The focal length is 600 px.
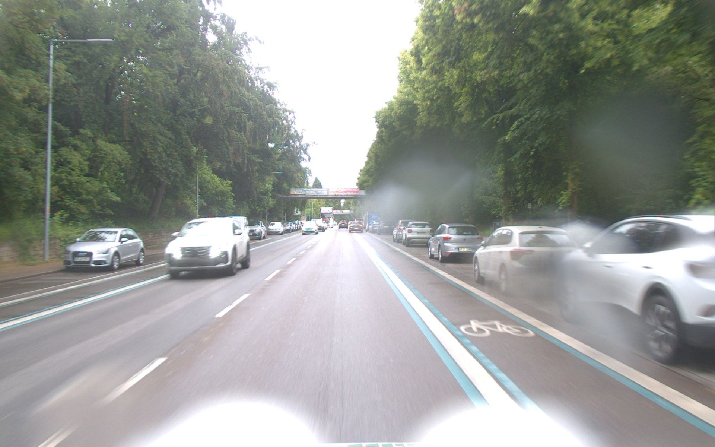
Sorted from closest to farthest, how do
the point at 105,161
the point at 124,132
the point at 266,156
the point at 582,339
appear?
the point at 582,339, the point at 105,161, the point at 124,132, the point at 266,156

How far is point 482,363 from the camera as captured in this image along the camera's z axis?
6531 mm

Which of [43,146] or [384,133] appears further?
[384,133]

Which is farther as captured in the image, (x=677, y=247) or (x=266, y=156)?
(x=266, y=156)

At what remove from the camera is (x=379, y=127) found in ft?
147

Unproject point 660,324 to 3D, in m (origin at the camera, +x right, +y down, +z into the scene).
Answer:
(3.43, 1.15, 6.94)

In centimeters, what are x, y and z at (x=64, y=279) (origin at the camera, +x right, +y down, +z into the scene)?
(-902, 170, 1811)

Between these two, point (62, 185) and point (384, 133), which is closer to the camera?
point (62, 185)

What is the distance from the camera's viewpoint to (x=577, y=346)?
7385 millimetres

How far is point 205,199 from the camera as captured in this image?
51.8 metres

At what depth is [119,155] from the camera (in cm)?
2923

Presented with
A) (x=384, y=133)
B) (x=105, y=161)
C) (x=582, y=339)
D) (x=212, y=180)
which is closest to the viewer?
(x=582, y=339)

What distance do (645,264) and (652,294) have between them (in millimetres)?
364

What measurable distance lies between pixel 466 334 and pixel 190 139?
32.1m

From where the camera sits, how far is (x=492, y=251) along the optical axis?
14.1 metres

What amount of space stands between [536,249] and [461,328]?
4.48 metres

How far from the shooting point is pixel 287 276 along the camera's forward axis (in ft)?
53.6

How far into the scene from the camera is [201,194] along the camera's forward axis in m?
53.3

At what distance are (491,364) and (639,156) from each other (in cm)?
2362

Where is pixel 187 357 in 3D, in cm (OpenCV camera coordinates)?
(-193, 145, 662)

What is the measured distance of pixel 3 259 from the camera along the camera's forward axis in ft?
67.8

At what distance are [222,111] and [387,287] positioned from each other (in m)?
25.0

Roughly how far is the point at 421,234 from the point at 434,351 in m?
29.3
